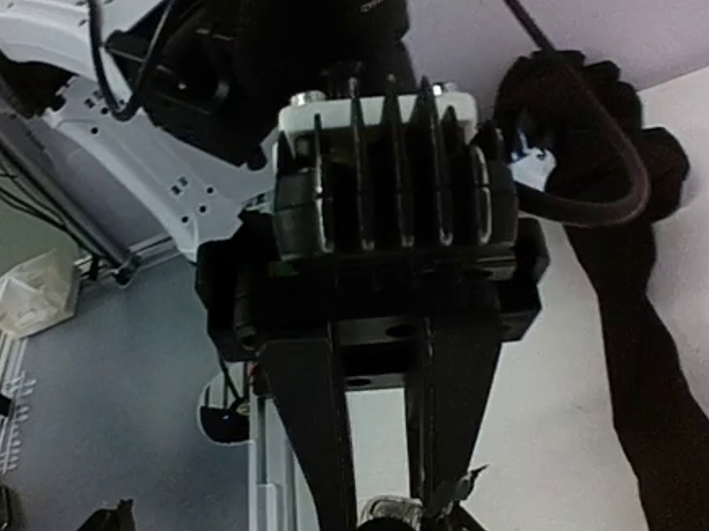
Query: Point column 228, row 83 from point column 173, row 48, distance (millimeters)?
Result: ~34 mm.
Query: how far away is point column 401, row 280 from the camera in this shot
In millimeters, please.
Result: ~149 mm.
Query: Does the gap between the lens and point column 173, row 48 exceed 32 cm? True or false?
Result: False.
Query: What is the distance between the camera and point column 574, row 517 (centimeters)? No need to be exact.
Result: ~39 cm.
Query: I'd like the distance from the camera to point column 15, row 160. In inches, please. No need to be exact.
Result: ~24 in.
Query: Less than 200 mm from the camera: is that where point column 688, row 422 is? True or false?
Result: False.
